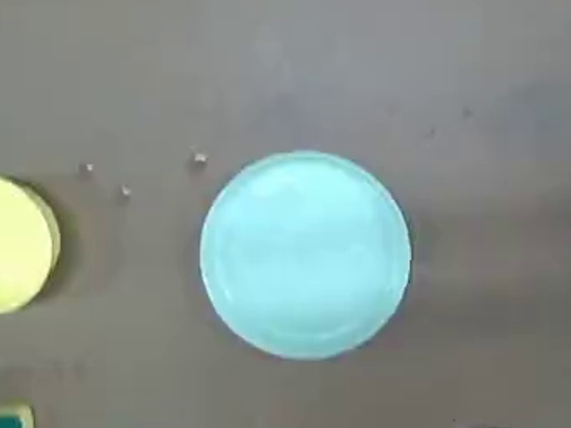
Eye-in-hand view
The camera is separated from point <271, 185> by 58 centimetres.
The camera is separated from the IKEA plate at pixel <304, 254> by 59 centimetres.
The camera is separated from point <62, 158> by 60 centimetres.
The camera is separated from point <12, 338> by 63 centimetres.
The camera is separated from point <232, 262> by 59 centimetres.
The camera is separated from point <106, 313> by 62 centimetres.
